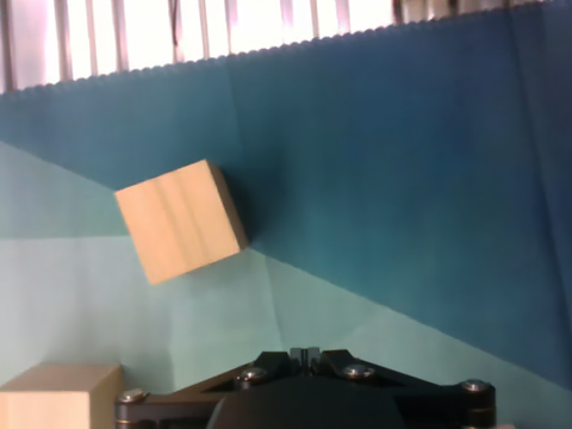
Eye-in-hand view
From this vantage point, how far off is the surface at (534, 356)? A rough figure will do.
381 mm.
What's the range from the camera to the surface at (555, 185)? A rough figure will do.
380 mm.
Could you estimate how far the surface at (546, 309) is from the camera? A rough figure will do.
381 mm.
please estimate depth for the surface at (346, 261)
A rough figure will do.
384 mm.
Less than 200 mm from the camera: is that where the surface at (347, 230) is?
Nope.
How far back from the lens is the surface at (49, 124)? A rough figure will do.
389 mm.
